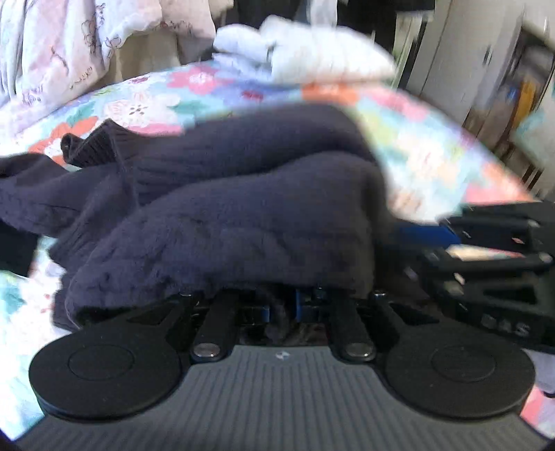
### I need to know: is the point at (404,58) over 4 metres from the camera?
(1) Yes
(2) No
2

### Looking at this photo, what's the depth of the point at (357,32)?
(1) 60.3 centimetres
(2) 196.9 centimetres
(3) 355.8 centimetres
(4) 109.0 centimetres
4

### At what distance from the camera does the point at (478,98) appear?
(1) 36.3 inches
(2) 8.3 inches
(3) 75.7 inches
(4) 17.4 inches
3

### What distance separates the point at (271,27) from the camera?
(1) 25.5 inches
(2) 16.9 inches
1

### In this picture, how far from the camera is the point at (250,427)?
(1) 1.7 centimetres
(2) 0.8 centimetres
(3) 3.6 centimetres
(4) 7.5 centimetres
3

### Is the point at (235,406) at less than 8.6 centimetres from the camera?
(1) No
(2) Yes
2

